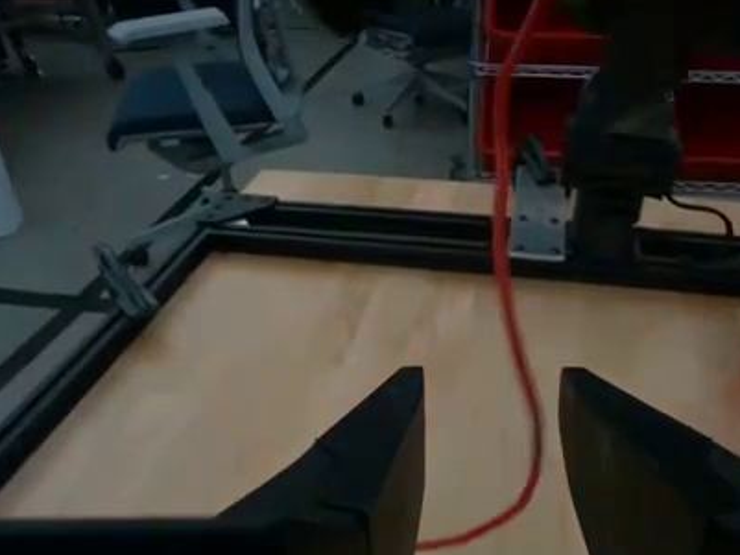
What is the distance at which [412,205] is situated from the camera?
63.5 centimetres

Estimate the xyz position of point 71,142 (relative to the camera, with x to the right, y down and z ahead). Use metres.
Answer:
(-1.384, -0.628, 2.976)

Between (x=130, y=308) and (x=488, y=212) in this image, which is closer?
(x=130, y=308)

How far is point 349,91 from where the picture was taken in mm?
3388

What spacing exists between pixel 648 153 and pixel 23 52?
403.4cm

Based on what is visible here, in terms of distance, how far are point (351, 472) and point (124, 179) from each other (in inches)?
109.21

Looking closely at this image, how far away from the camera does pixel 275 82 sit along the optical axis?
1.657 meters

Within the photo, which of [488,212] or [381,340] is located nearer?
[381,340]

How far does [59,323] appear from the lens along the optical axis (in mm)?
1817

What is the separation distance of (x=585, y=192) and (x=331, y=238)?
23.7 centimetres

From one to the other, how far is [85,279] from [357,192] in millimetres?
1606

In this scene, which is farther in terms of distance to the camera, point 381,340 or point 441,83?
point 441,83

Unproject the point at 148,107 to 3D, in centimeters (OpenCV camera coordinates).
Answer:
(-57.5, -44.5, 165.4)

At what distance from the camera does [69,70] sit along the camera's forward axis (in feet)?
12.944

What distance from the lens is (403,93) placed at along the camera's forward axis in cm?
310.9

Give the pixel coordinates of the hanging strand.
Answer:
(508, 292)

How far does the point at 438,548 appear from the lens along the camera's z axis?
1.041 feet

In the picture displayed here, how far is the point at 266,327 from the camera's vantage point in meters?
0.490
